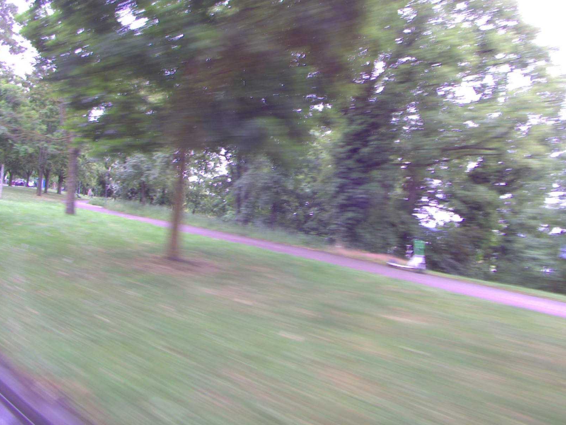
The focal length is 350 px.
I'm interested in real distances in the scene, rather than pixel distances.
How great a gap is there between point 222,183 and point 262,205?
800cm

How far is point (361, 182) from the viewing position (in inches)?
595

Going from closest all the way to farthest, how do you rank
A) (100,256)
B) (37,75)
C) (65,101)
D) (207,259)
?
(37,75) < (65,101) < (100,256) < (207,259)

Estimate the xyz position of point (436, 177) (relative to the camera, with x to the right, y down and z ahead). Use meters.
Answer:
(8.20, -1.79, 18.37)

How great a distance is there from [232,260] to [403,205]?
13506 mm

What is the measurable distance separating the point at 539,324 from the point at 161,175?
23265 millimetres

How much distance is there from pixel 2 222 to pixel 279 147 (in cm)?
959

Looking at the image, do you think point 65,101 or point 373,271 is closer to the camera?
point 65,101

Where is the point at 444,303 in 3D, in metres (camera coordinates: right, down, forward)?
(3.01, 1.63, 6.35)

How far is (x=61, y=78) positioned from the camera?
4.96m

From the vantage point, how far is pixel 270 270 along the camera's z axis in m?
7.78

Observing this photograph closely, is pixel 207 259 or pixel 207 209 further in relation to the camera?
pixel 207 209

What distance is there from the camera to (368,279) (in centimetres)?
833

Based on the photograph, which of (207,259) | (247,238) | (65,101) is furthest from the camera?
(247,238)

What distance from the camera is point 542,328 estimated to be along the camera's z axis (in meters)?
5.26

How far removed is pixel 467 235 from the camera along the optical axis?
17.3 metres

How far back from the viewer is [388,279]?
340 inches

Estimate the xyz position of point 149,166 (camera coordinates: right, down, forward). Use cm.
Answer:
(-945, -309, 2536)

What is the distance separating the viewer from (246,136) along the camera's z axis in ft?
15.8

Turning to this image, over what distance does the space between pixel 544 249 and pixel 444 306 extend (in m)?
9.88

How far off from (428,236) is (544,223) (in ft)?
16.4

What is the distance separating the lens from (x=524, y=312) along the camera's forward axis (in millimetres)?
6737

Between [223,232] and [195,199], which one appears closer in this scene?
[223,232]
